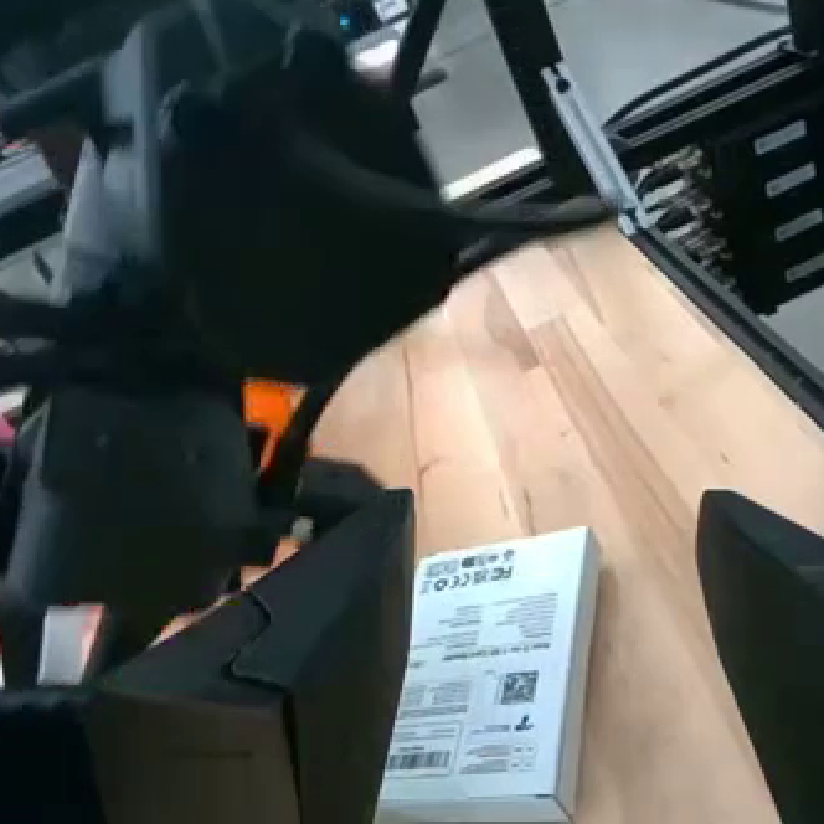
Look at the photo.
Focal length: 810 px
1. The white box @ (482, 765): still ahead of the fingertips after they advance 6 cm in the direction they face?
A. No
B. Yes
B.
2. What lateral correction lines the TCP up with the white box?
1.2 cm to the left.
3. Operator here: in the gripper camera, should I jog up or down to aim at the white box?
A. up
B. down
B.
